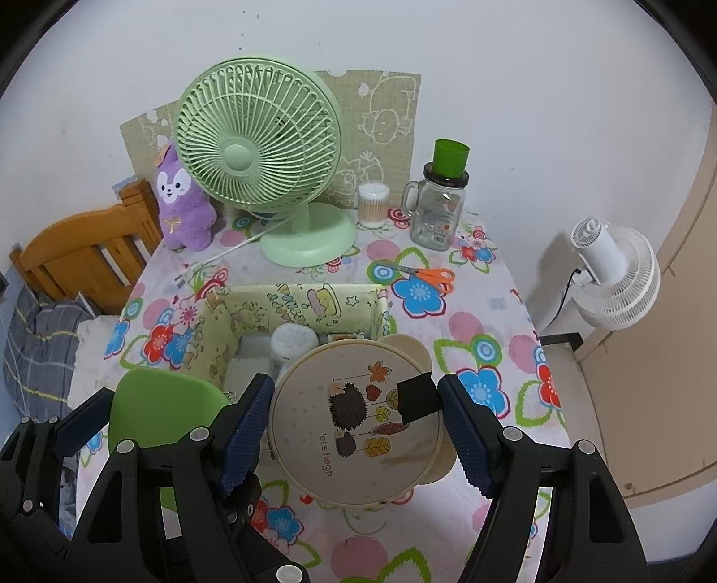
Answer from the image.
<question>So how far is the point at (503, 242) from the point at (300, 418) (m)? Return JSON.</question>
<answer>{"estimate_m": 0.705}</answer>
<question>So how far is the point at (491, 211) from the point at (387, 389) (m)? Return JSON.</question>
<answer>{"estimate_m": 0.604}</answer>
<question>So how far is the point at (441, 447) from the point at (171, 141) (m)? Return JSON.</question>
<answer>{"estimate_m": 0.621}</answer>
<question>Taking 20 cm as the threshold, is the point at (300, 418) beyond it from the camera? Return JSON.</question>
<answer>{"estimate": false}</answer>
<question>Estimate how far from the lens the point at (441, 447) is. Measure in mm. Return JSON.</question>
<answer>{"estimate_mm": 101}</answer>
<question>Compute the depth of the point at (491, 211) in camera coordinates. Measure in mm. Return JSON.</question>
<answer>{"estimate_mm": 565}</answer>
